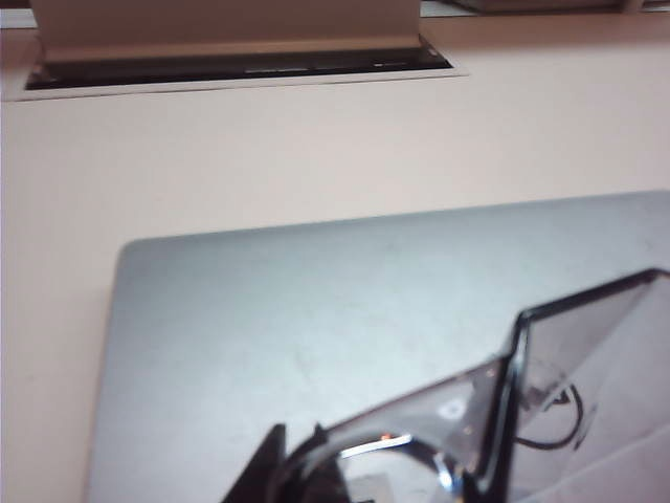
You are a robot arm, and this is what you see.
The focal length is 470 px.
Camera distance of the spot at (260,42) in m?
0.481 meters
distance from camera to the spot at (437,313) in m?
0.214 meters
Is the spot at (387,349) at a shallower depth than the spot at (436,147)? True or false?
True
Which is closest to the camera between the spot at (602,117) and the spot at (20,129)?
The spot at (20,129)
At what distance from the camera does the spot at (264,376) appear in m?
0.185 meters
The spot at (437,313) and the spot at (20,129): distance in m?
0.319 meters
